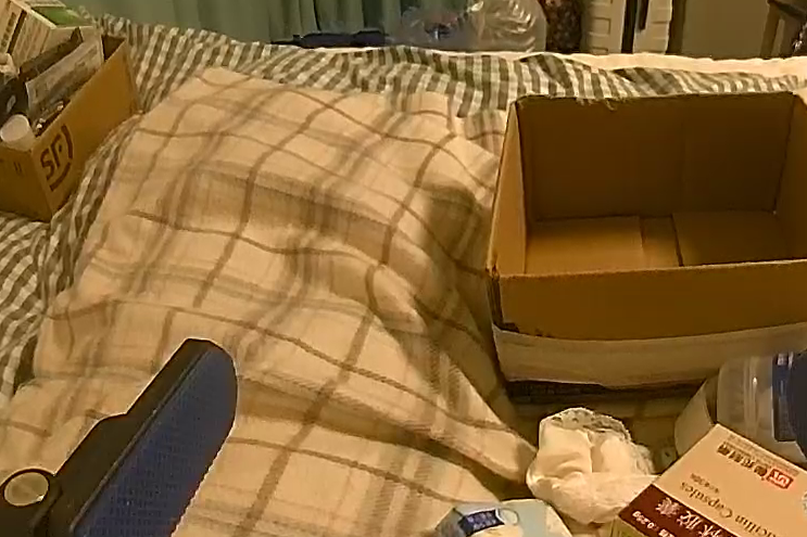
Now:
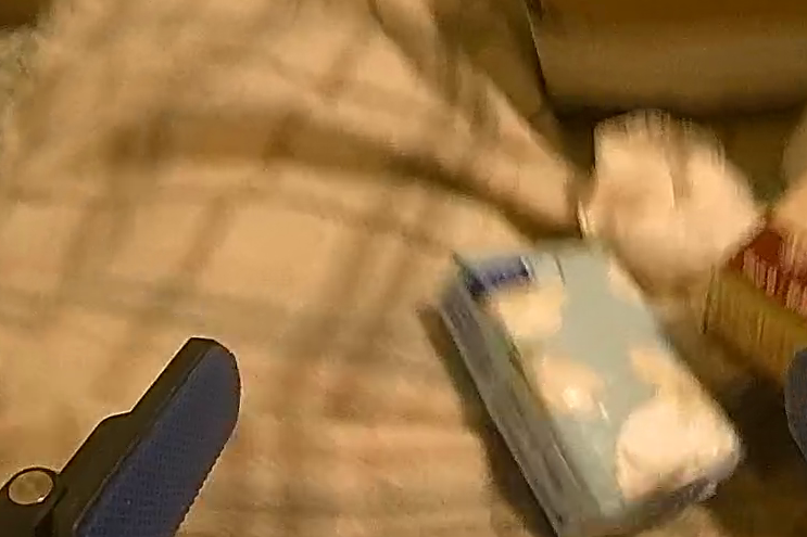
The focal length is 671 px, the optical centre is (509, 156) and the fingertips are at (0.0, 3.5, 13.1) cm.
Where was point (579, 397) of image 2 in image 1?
out of view
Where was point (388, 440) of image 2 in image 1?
out of view
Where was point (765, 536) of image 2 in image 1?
out of view
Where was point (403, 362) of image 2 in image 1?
out of view
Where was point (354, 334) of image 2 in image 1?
out of view
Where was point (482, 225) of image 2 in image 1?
[460, 477]
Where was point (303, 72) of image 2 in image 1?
[323, 354]
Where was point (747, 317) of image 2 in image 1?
out of view
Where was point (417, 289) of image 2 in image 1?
[423, 522]
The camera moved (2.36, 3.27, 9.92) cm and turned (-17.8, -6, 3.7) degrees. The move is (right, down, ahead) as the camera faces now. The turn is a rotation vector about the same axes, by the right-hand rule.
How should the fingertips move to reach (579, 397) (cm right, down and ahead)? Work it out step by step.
In image 1: out of view, so can't triangulate
Depth by eye ≈ 13.6 cm
Right of the camera ≈ 1.5 cm
Down from the camera ≈ 5.2 cm
From the fingertips = (right, down, depth) - fingertips = (1.5, 5.2, 13.6) - (0.0, 3.5, 13.1) = (1.5, 1.7, 0.5) cm
Would closing now pinch that exact spot? maybe
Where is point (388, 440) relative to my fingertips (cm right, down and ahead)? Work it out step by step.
In image 1: out of view, so can't triangulate
Depth by eye ≈ 13.8 cm
Right of the camera ≈ -2.7 cm
Down from the camera ≈ 6.3 cm
From the fingertips = (right, down, depth) - fingertips = (-2.7, 6.3, 13.8) - (0.0, 3.5, 13.1) = (-2.7, 2.8, 0.7) cm
Would closing now pinch that exact spot? no
